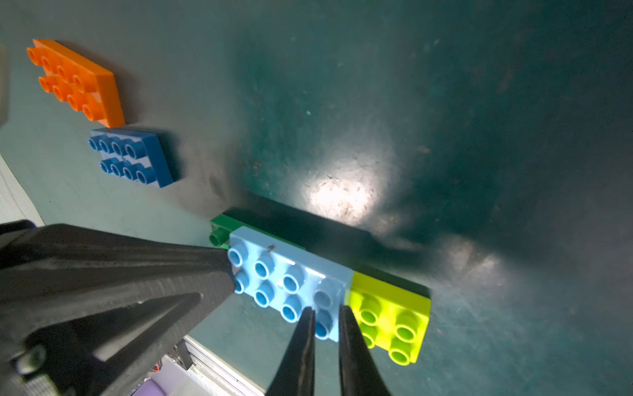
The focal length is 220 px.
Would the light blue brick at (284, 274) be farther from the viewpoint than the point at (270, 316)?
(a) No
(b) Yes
a
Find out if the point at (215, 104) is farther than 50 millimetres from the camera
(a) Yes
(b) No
a
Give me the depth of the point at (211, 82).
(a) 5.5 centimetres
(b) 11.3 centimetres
b
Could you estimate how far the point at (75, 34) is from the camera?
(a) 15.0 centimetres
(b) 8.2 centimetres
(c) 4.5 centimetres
a
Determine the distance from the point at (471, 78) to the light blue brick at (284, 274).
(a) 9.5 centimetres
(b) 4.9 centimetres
a
